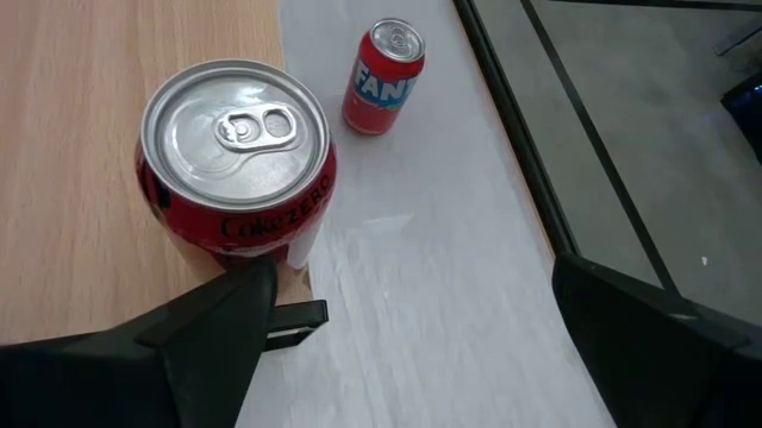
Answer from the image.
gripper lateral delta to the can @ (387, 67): left 0.006 m
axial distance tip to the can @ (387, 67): 0.295 m
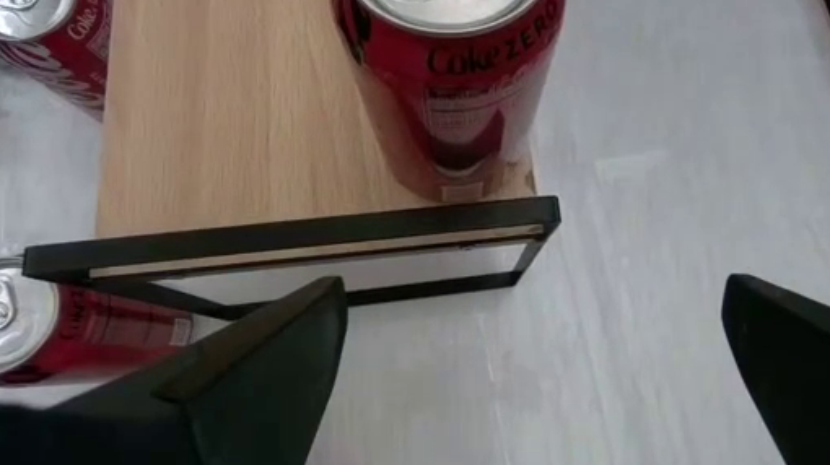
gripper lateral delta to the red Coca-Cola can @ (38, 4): left 0.257 m
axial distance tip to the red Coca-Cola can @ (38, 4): 0.216 m
